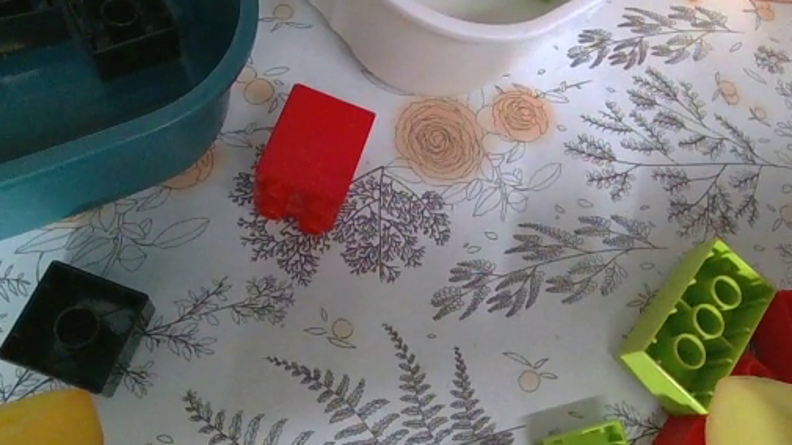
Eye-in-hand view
[request] Which way would a fan aimed from the lone red brick near (312, 155) at the loose black brick near (76, 328) push the air, left or right as seen by the camera?
[reply] left
[request] For someone facing the lens head-on, which arm, left or right, would have to reach across their body to touch the loose black brick near (76, 328)?
[reply] left
